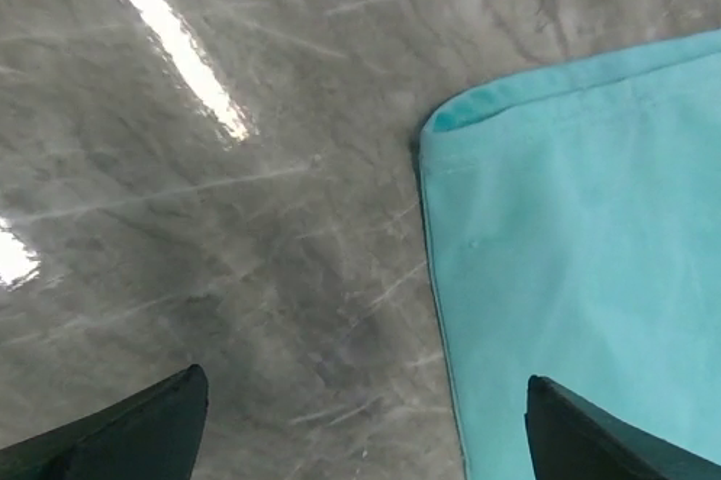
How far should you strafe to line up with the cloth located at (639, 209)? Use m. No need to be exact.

right by 0.12

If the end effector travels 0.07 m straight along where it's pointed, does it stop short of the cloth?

Yes

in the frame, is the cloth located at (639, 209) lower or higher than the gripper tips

Higher

